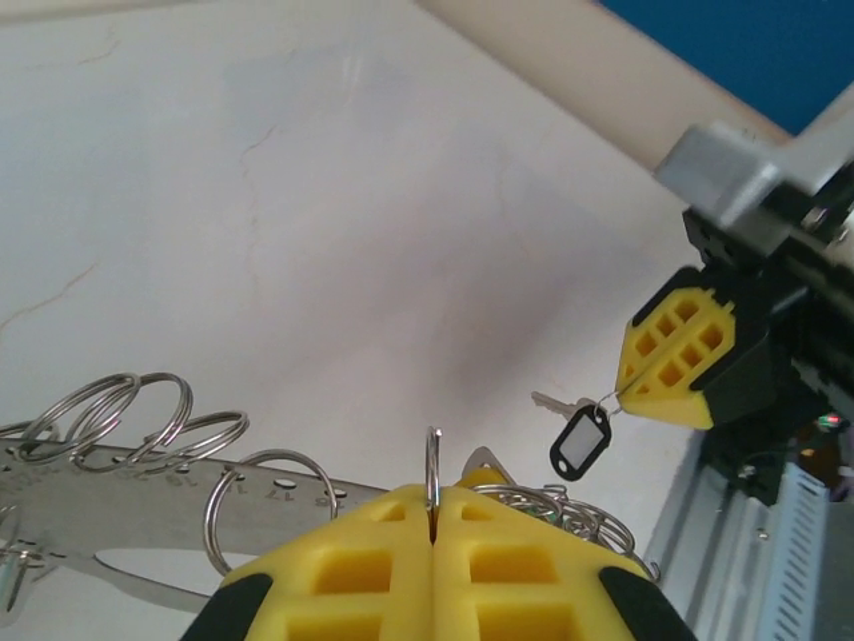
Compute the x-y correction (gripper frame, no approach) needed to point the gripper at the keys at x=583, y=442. Right 74 millimetres, then down 94 millimetres
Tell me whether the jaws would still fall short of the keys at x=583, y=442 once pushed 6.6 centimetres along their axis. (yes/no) Yes
